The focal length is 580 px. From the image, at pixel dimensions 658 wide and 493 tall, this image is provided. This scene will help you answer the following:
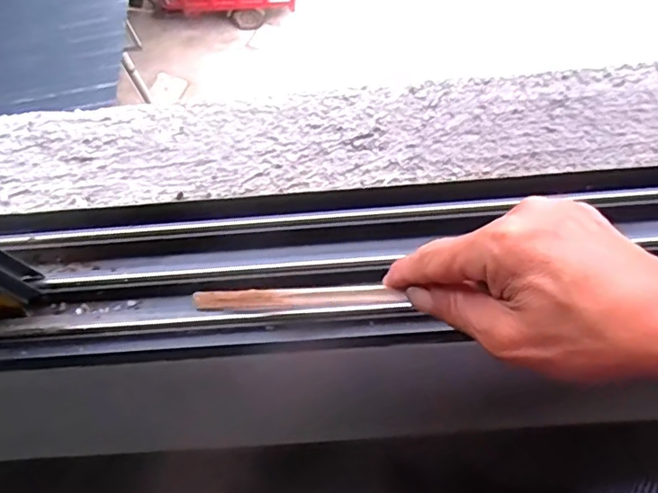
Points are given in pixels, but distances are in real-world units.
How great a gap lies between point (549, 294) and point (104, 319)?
282 millimetres

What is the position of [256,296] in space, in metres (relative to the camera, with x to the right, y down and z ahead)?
(-0.046, 0.031, 0.366)

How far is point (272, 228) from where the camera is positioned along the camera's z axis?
16.45 inches

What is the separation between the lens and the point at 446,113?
0.45m

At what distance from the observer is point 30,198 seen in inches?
17.70

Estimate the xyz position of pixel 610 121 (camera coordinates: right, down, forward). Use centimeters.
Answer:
(21.2, -9.4, 44.0)

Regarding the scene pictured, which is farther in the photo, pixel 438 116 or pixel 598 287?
pixel 438 116

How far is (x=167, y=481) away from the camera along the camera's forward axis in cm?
154.5

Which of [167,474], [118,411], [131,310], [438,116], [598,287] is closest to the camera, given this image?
[598,287]

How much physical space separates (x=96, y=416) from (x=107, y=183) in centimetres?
112.1

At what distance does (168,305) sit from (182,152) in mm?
127

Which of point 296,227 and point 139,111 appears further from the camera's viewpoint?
point 139,111

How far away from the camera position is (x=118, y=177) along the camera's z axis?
0.45m

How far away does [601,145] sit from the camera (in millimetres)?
432

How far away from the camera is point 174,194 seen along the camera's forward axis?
44.0cm

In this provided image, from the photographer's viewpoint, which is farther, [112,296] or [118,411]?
[118,411]

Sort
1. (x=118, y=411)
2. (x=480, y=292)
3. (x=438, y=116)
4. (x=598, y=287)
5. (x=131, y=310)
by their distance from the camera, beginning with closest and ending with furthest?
1. (x=598, y=287)
2. (x=480, y=292)
3. (x=131, y=310)
4. (x=438, y=116)
5. (x=118, y=411)

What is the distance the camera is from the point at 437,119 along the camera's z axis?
45.0 cm

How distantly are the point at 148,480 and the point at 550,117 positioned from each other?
1455 millimetres

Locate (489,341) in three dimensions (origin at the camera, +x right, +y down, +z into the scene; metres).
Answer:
(0.076, 0.045, 0.276)

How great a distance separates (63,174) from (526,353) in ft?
1.21

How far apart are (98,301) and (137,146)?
130mm

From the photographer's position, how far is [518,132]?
44.2 centimetres
